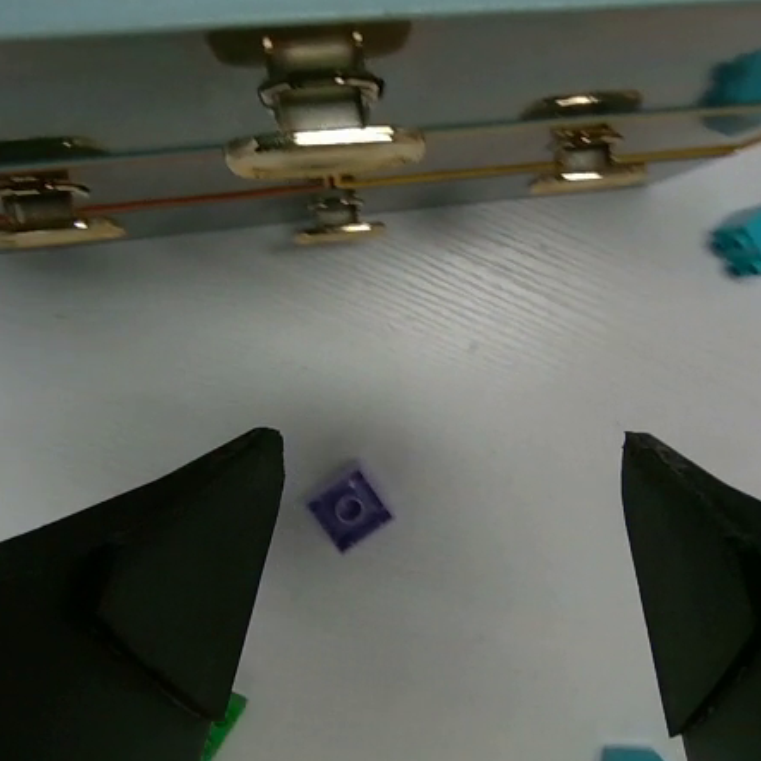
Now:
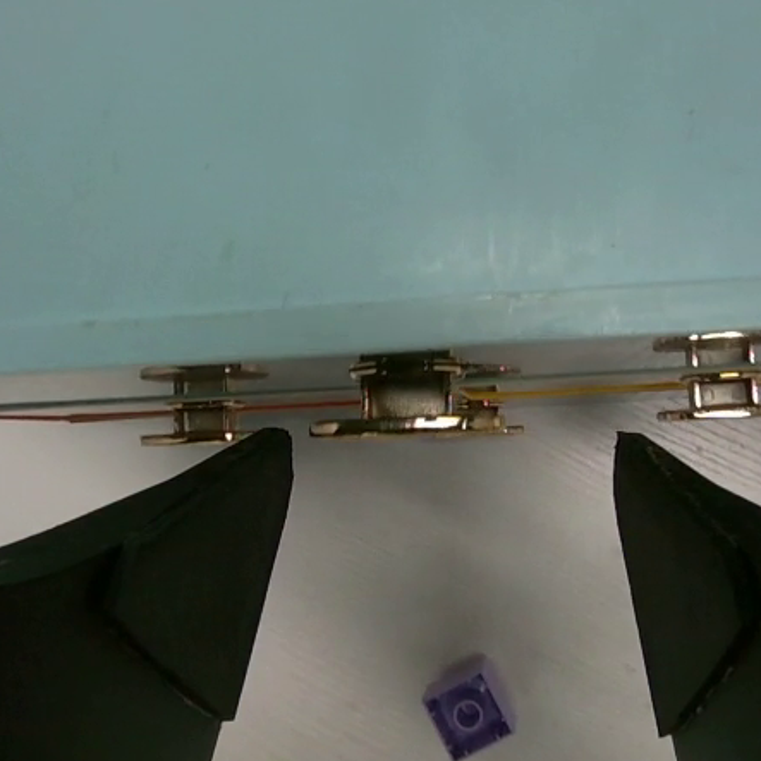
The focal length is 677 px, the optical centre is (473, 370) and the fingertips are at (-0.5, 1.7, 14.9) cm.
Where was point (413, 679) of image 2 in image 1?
[291, 486]
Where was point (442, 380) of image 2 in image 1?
[360, 98]
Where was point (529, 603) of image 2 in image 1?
[397, 404]
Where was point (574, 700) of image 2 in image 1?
[447, 483]
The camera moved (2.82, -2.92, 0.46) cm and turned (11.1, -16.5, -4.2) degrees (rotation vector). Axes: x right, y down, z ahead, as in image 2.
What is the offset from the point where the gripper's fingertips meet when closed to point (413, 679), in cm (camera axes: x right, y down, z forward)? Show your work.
In image 1: (291, 486)
Lens distortion: small
Without the rotation = (291, 486) rotated by (-11.1, 16.5, 4.2) degrees = (474, 614)
Shift in y = 614 − 679 = -65 px
Pixels from centre = 614 − 370 = 244 px
Depth = (focal length × move down − pixels from centre × move ahead) ÷ shift = (677 × (-2.92) − 244 × 0.46) ÷ (-65) = (-1976.84 − 112.24) ÷ (-65) = -2089.08 ÷ (-65) = 32.1 cm
Right of the camera = (x − centre x) × depth ÷ focal length = (413 − 473) × 32.1 ÷ 677 = -2.8 cm
Down from the camera = (y − centre y) × depth ÷ focal length = (679 − 370) × 32.1 ÷ 677 = 14.7 cm
Offset = (right, down, depth) − fingertips = (-2.8, 14.7, 32.1) − (-0.5, 1.7, 14.9) = (-2.3, 13.0, 17.2) cm
Would closing now pinch that exact spot? no
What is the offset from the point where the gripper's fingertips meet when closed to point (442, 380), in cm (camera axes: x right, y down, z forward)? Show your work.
In image 1: (360, 98)
Lens distortion: small
Without the rotation = (360, 98) rotated by (-11.1, 16.5, 4.2) degrees = (572, 242)
Shift in y = 242 − 380 = -138 px
Pixels from centre = 242 − 370 = -128 px
Depth = (focal length × move down − pixels from centre × move ahead) ÷ shift = (677 × (-2.92) − (-128) × 0.46) ÷ (-138) = (-1976.84 − (-58.88)) ÷ (-138) = -1917.96 ÷ (-138) = 13.9 cm
Right of the camera = (x − centre x) × depth ÷ focal length = (442 − 473) × 13.9 ÷ 677 = -0.6 cm
Down from the camera = (y − centre y) × depth ÷ focal length = (380 − 370) × 13.9 ÷ 677 = 0.2 cm
Offset = (right, down, depth) − fingertips = (-0.6, 0.2, 13.9) − (-0.5, 1.7, 14.9) = (-0.1, -1.5, -1.0) cm
Would closing now pinch that exact spot? maybe
